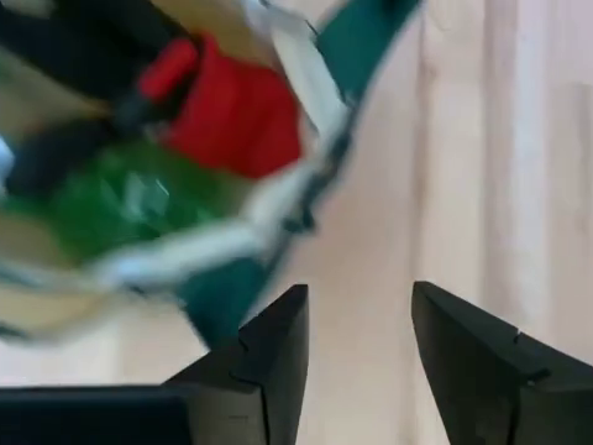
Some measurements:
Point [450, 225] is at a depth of 261 mm.
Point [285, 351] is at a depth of 71 mm.
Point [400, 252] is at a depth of 260 mm.
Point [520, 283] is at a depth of 252 mm.
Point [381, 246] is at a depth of 262 mm.
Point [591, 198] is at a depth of 258 mm.
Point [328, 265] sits 262 mm from the camera.
